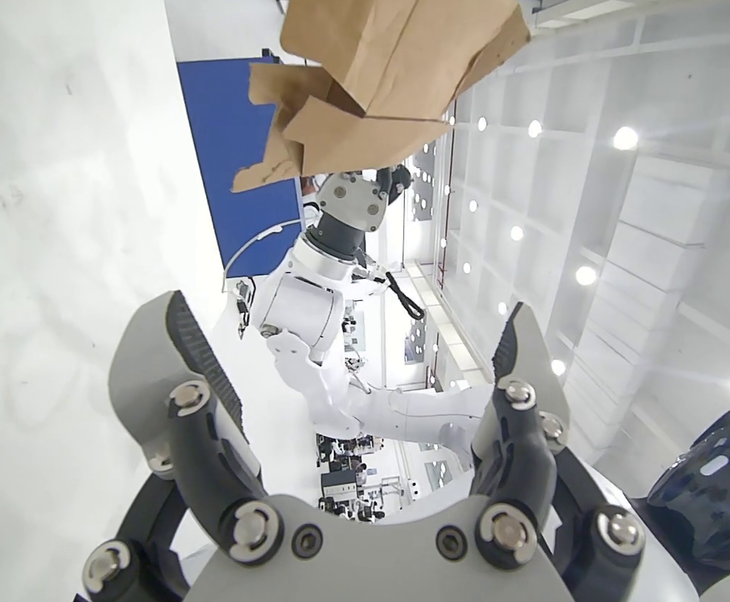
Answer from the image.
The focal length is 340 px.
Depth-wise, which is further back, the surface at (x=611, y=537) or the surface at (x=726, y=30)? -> surface at (x=726, y=30)
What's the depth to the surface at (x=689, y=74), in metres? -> 3.04
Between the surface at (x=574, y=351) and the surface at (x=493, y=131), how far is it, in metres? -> 4.04
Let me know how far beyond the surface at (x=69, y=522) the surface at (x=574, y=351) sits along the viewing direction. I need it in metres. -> 4.43
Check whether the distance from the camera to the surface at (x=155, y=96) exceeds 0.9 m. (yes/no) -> No
